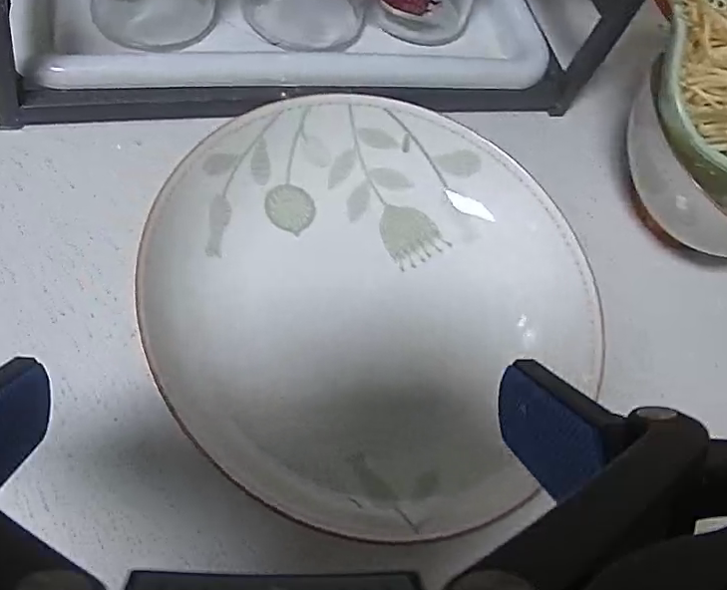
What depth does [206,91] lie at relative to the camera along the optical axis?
318 mm

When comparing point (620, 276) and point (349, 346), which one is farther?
point (620, 276)

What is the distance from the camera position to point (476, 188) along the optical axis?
32.9cm

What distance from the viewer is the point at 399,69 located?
34.5cm

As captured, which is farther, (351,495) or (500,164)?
(500,164)

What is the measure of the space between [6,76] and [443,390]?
8.60 inches

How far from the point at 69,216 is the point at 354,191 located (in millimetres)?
122

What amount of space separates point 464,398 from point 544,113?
0.177 metres

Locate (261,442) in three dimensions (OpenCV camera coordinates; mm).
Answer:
(-37, 55, 273)

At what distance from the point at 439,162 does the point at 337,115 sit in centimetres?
5.1

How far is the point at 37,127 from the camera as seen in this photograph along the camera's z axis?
301mm

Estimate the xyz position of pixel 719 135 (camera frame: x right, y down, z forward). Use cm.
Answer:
(16.1, -6.6, 30.2)

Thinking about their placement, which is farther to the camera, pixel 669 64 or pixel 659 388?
pixel 659 388

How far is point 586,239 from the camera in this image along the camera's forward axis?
365mm

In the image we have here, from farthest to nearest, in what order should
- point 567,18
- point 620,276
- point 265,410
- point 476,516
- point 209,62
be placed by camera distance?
point 567,18 > point 620,276 > point 209,62 > point 265,410 > point 476,516

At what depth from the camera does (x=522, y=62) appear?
1.214 ft

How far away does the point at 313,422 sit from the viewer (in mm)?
284

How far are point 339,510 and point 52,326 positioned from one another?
0.128 meters

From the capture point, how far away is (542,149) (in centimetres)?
38.2

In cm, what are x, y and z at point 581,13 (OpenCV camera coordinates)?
(14.5, -17.6, 44.4)

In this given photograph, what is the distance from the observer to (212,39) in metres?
0.343

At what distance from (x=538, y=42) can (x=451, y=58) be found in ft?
0.202

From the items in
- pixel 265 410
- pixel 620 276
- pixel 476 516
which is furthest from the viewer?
pixel 620 276
